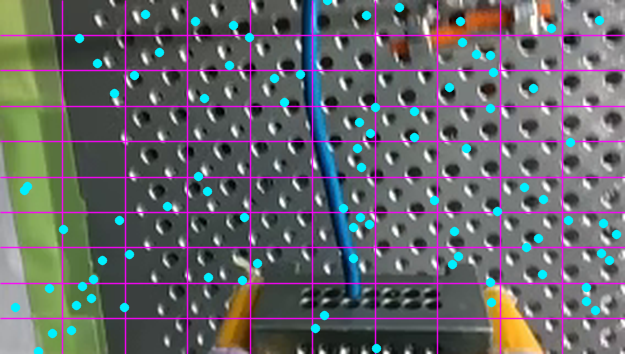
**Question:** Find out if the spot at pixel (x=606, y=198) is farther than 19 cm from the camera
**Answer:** yes

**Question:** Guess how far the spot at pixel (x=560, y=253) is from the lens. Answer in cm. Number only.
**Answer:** 34.7

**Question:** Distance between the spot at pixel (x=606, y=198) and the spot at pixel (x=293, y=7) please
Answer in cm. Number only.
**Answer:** 18.9

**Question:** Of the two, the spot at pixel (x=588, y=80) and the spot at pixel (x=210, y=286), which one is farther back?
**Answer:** spot at pixel (x=210, y=286)

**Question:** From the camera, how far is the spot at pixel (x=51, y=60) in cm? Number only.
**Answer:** 36.0

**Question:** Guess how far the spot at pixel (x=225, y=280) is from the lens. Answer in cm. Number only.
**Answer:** 38.1

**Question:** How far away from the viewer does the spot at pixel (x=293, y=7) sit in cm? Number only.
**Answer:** 33.4

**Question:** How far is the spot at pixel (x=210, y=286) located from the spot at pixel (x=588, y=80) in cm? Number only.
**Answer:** 23.4

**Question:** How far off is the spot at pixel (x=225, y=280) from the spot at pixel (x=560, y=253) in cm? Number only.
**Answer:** 18.7

